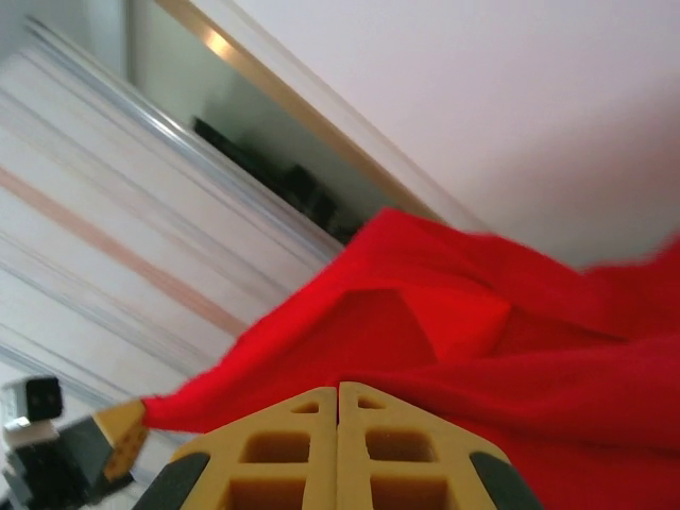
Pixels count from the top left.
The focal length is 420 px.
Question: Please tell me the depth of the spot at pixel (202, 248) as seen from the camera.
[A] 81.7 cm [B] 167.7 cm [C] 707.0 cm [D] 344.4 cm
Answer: [A] 81.7 cm

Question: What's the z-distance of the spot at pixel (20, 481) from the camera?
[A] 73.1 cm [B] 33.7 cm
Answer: [B] 33.7 cm

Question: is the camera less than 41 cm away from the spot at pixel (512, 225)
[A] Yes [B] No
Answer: [B] No

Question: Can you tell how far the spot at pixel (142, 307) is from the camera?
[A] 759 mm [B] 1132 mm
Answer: [A] 759 mm

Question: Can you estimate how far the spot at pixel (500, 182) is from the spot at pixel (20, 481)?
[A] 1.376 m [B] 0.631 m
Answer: [B] 0.631 m

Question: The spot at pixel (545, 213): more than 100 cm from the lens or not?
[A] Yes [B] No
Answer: [B] No

